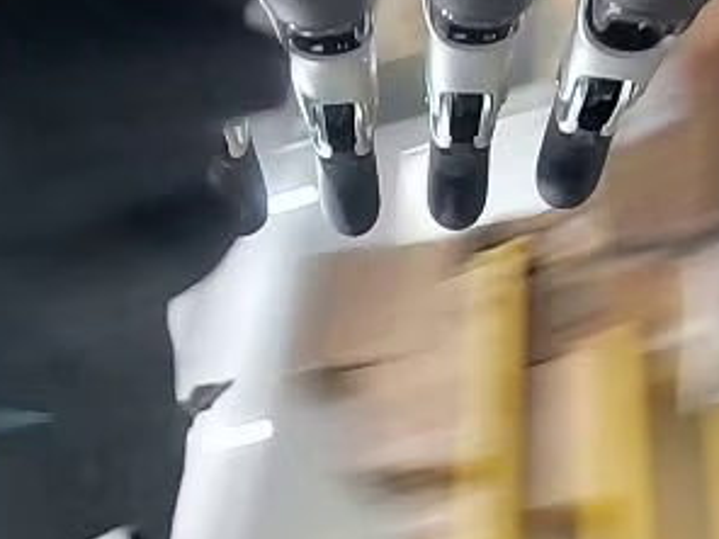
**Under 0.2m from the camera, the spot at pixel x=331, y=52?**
yes

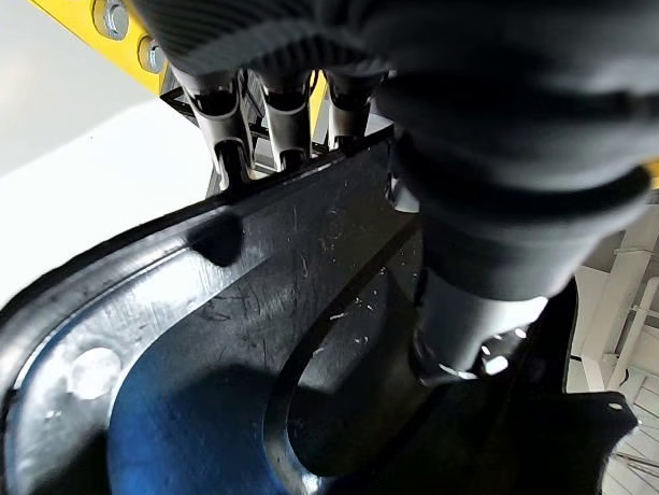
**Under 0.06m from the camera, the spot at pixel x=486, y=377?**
no

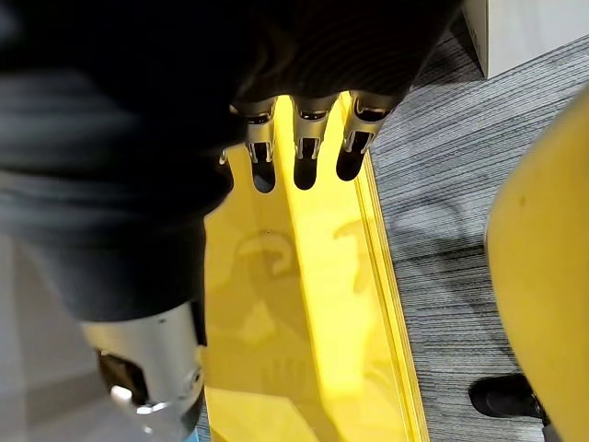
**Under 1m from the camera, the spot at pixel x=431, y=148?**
yes

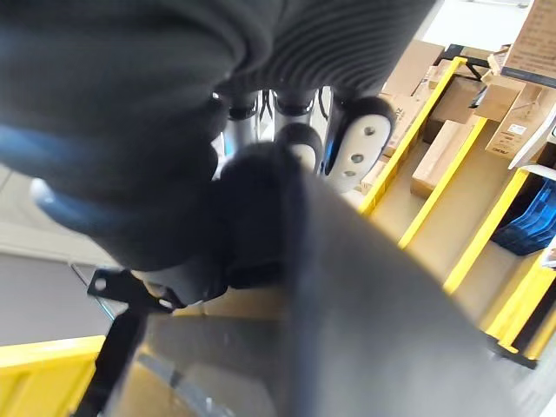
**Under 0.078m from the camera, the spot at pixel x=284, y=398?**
yes

